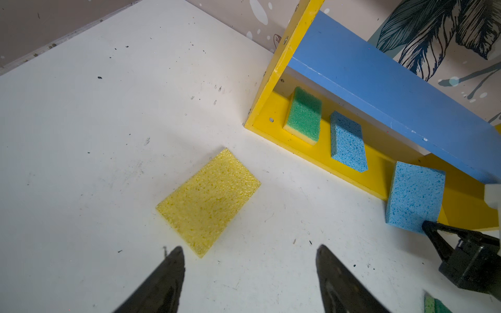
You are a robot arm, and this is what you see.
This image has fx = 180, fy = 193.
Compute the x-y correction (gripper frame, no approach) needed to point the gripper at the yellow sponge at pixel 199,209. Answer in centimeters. 6.0cm to the left, 6.8cm down.
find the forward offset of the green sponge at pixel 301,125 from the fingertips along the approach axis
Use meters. About 0.256m.
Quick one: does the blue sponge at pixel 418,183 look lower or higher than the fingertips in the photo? Higher.
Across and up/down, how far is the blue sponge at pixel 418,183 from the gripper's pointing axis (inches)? 13.3in to the right, 4.7in down.
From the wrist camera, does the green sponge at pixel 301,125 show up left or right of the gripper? Right.
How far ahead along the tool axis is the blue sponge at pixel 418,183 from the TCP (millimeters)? About 220mm.
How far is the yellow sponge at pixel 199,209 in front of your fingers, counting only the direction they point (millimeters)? About 104mm.
